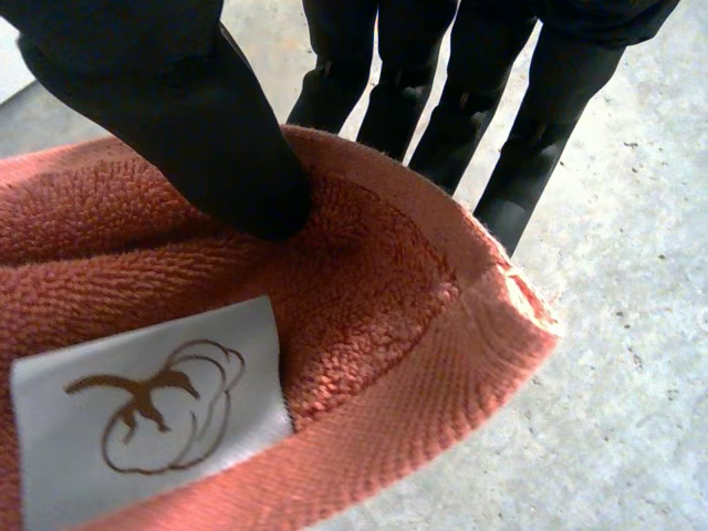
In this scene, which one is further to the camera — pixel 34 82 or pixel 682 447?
pixel 34 82

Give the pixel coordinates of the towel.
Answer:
(365,299)

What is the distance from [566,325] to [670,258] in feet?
0.74

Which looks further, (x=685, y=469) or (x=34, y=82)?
(x=34, y=82)

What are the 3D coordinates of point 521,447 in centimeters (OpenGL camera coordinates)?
(28.0, -30.3, -70.8)

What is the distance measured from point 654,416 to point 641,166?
17.20 inches

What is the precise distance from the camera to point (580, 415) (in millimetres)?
714

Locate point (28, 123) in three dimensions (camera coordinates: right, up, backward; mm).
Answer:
(-632, 272, -847)

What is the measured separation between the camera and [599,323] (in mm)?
740

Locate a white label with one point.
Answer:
[149,409]

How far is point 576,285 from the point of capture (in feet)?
2.47

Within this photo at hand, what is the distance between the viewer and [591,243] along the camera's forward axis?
30.09 inches

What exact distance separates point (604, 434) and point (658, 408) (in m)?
0.10

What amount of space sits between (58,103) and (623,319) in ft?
3.70

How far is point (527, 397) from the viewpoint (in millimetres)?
724

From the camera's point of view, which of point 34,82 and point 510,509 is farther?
point 34,82

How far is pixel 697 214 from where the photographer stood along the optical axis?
771 mm

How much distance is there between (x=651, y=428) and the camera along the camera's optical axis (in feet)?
2.32

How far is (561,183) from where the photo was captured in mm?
785
